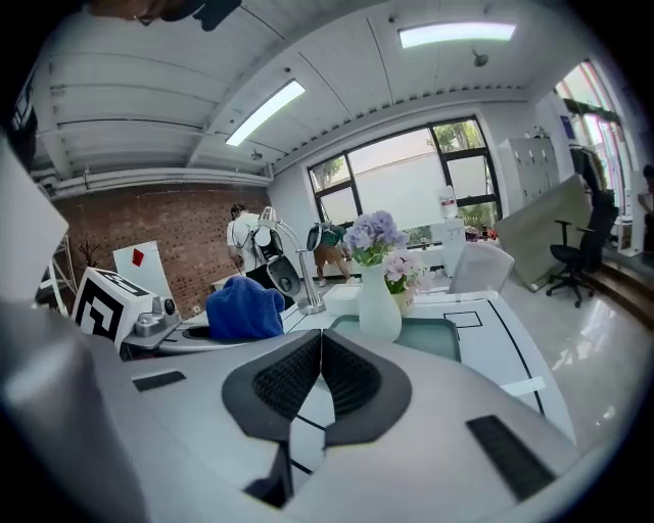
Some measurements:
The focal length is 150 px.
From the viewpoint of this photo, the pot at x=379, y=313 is 328 millimetres away.
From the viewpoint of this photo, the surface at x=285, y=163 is 3099 millimetres away.
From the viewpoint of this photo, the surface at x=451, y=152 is 1937 millimetres away.
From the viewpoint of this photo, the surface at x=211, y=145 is 1816 millimetres away.
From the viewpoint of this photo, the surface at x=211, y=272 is 2404 millimetres away.
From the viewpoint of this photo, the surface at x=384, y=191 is 2702 millimetres away.
